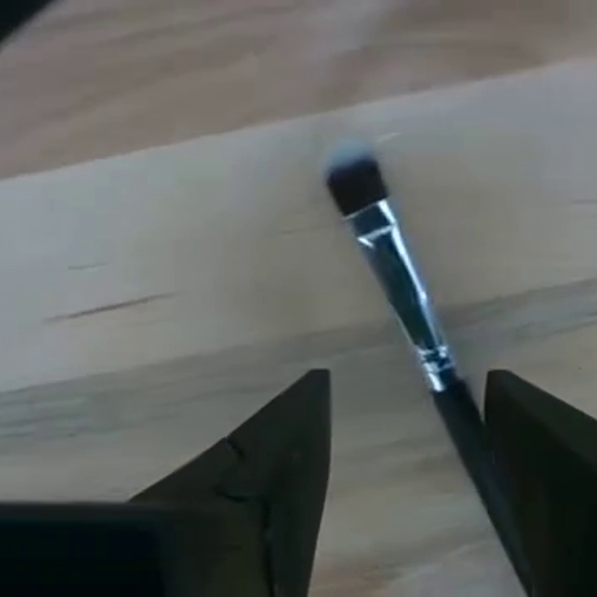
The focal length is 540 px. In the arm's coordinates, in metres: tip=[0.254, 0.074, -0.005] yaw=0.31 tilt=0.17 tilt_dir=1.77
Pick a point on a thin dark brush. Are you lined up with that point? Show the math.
Thin dark brush: at (400, 291)
Where the gripper would land: (407, 379)
Error right in the image ≈ -0.002 m
Error up in the image ≈ 0.021 m
Image right, in the arm's axes = (cos(yaw), sin(yaw)) = (cos(0.31), sin(0.31)) = (0.952, 0.305)
Image up, in the arm's axes = (-sin(yaw), cos(yaw)) = (-0.305, 0.952)
Move = error right * image right + error up * image up = -0.002 * (0.952, 0.305) + 0.021 * (-0.305, 0.952) = (-0.008, 0.019) m
Goal = tip + move = (0.254, 0.074) + (-0.008, 0.019) = (0.246, 0.093) m
Length of the move = sqrt((-0.008)^2 + 0.019^2) = 0.021 m
Lined up (within 0.02 m)? 0.021 >= 0.02, so no
